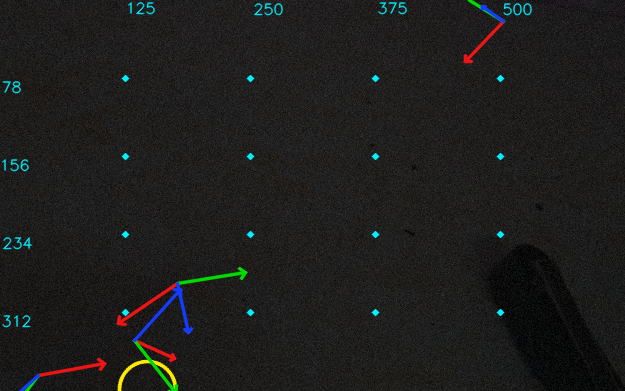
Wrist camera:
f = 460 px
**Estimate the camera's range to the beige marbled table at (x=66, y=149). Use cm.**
25.1 cm

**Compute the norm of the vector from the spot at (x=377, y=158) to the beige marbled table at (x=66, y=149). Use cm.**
20.3 cm

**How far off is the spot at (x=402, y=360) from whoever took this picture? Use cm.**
25.9 cm

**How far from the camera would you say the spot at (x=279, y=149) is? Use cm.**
30.8 cm

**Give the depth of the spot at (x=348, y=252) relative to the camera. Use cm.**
28.4 cm

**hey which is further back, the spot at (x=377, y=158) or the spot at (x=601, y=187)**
the spot at (x=601, y=187)

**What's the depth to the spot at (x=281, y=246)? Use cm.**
27.0 cm

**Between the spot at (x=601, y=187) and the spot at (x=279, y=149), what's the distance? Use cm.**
24.4 cm

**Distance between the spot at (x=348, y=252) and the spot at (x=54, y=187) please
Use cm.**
17.3 cm

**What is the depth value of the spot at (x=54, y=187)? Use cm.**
23.6 cm

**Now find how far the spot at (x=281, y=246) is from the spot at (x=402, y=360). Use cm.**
8.5 cm

